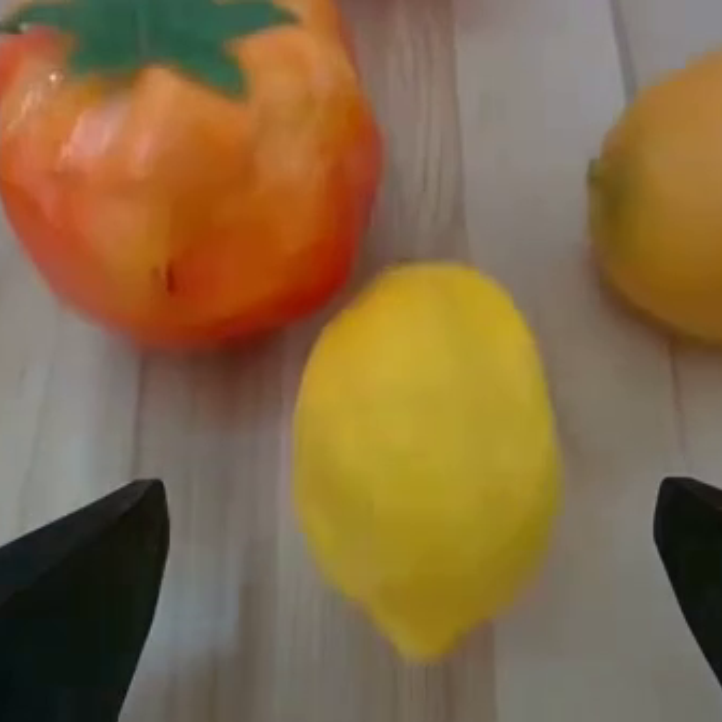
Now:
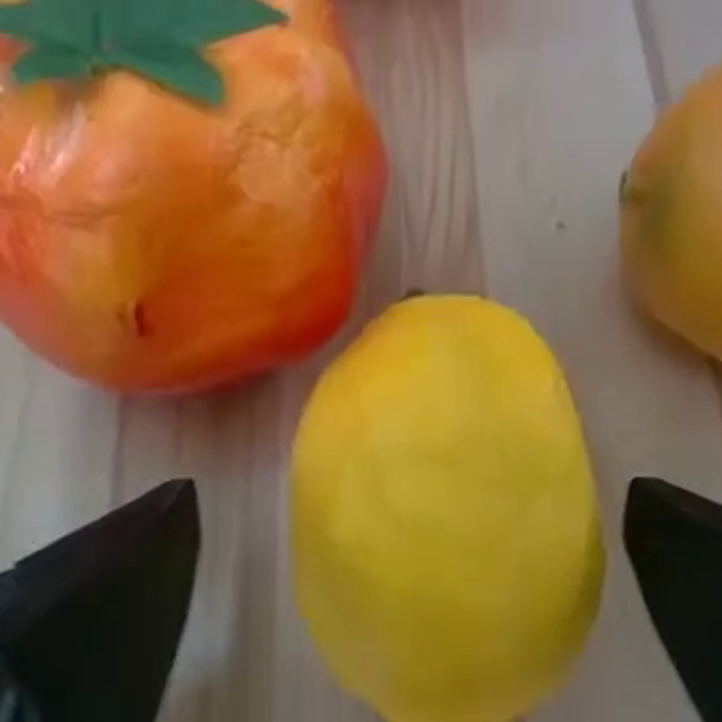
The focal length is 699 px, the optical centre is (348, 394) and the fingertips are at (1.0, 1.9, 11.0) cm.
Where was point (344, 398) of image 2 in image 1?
[342, 354]
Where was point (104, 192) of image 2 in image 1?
[142, 168]
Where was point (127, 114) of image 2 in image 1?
[162, 102]
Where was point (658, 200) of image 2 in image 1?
[615, 189]
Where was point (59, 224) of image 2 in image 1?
[101, 196]
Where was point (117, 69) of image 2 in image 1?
[152, 62]
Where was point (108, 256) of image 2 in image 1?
[143, 225]
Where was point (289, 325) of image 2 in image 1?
[295, 288]
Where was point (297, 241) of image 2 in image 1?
[305, 215]
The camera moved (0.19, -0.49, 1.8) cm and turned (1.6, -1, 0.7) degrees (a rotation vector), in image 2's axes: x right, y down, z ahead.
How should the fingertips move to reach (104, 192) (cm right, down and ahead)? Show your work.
Same point in image 1: (142, 168)
Lens distortion: small
Corrected for the turn = (142, 168) rotated by (-1.6, 1, -0.7) degrees = (154, 193)
Shift in x = 154 - 104 = 50 px
Pixels from centre = 154 - 348 = -194 px
Depth = (focal length * move right - pixels from centre * move ahead) / shift = (699 * 0.19 - (-194) * 1.8) / 50 = (132.81 - (-349.2)) / 50 = 482.01 / 50 = 9.6 cm
Right of the camera = (x - centre x) * depth / focal length = (104 - 348) * 9.6 / 699 = -3.4 cm
Down from the camera = (y - centre y) * depth / focal length = (192 - 394) * 9.6 / 699 = -2.8 cm
From the fingertips = (right, down, depth) - fingertips = (-3.4, -2.8, 9.6) - (1.0, 1.9, 11.0) = (-4.4, -4.7, -1.4) cm
If I closed now, would that point be between the fingertips? no
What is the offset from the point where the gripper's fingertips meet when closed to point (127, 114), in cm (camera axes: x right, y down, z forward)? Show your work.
Same point in image 1: (162, 102)
Lens distortion: small
Corrected for the turn = (162, 102) rotated by (-1.6, 1, -0.7) degrees = (174, 128)
Shift in x = 174 - 127 = 47 px
Pixels from centre = 174 - 348 = -174 px
Depth = (focal length * move right - pixels from centre * move ahead) / shift = (699 * 0.19 - (-174) * 1.8) / 47 = (132.81 - (-313.2)) / 47 = 446.01 / 47 = 9.5 cm
Right of the camera = (x - centre x) * depth / focal length = (127 - 348) * 9.5 / 699 = -3.0 cm
Down from the camera = (y - centre y) * depth / focal length = (114 - 394) * 9.5 / 699 = -3.8 cm
From the fingertips = (right, down, depth) - fingertips = (-3.0, -3.8, 9.5) - (1.0, 1.9, 11.0) = (-4.0, -5.7, -1.5) cm
If I closed now, would that point be between the fingertips? no
